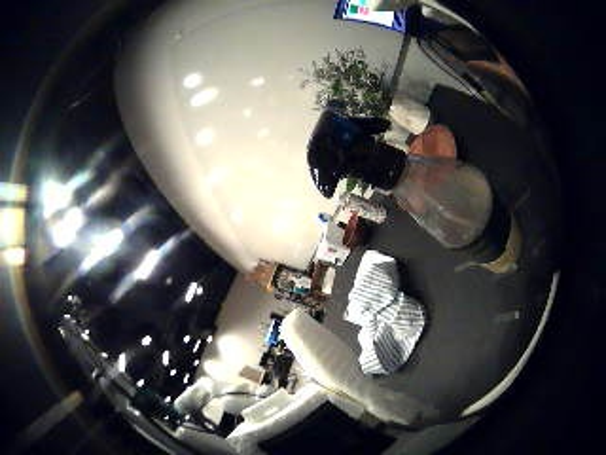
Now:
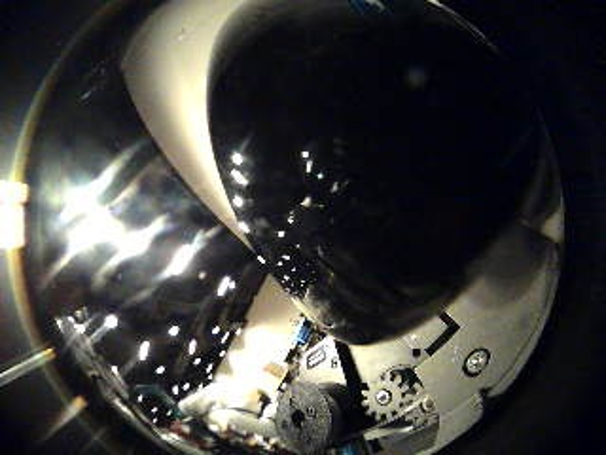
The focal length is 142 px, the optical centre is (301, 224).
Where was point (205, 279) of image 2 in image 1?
[172, 285]
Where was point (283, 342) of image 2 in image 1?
[255, 346]
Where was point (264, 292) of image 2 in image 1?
[231, 295]
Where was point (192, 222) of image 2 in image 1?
[161, 225]
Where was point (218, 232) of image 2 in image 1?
[185, 236]
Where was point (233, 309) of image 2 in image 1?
[202, 316]
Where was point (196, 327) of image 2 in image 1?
[167, 336]
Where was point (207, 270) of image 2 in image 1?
[174, 275]
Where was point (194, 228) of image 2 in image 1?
[162, 232]
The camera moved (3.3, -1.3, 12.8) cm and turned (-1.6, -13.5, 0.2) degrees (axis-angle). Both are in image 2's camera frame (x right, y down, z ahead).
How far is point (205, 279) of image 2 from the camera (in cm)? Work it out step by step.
In image 1: (172, 285)
Lens distortion: too large to triangulate
Estimated depth ≈ 322.4 cm
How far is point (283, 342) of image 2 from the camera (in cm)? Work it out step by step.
In image 1: (255, 346)
Lens distortion: too large to triangulate
Estimated depth ≈ 406.1 cm
